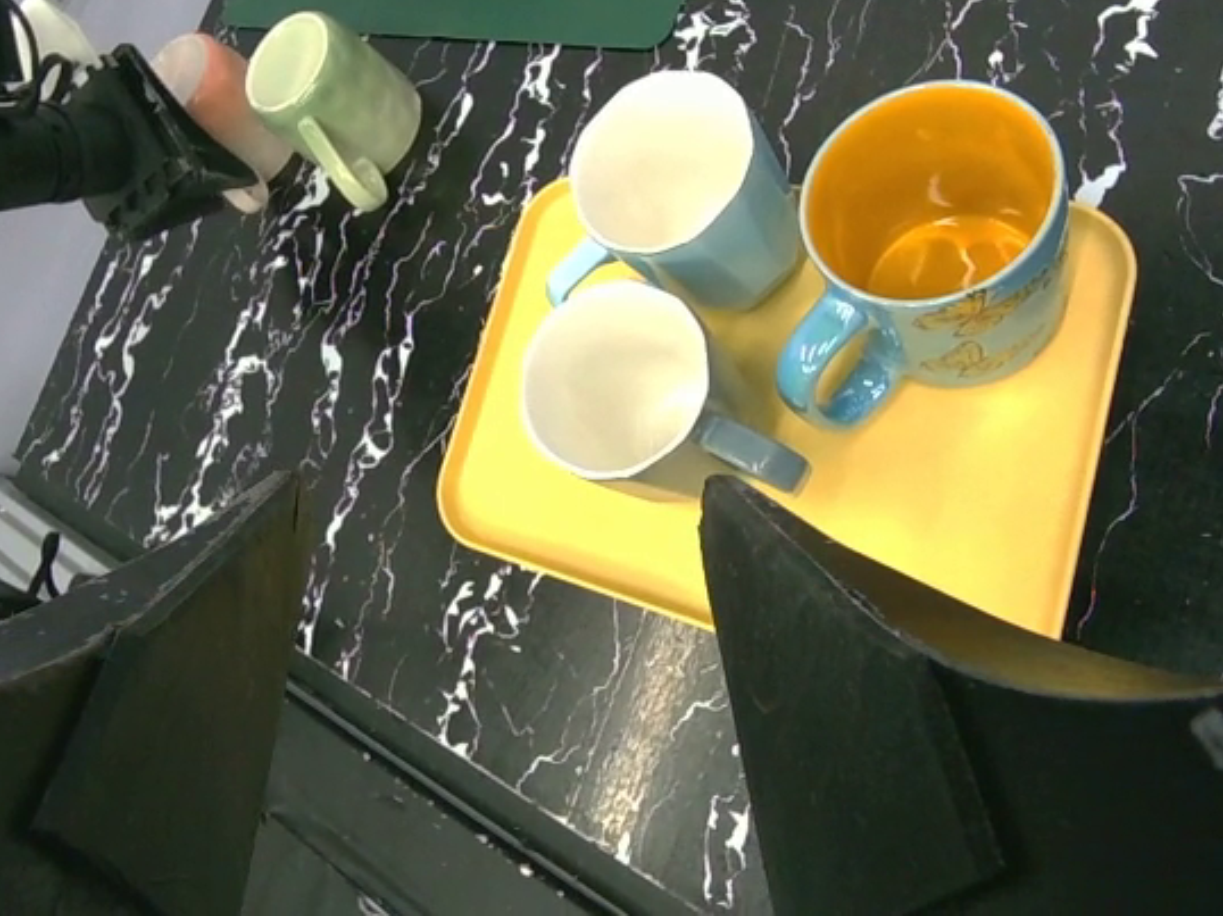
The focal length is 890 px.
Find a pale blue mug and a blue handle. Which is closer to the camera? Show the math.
Pale blue mug: at (678, 182), depth ≈ 36.3 cm
Blue handle: at (749, 451), depth ≈ 32.5 cm
Comparison: 32.5 < 36.3
Closer: blue handle
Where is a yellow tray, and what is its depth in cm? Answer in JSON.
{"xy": [962, 485], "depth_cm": 37.7}
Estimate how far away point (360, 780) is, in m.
0.493
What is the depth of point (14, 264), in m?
0.753
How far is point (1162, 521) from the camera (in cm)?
34.0
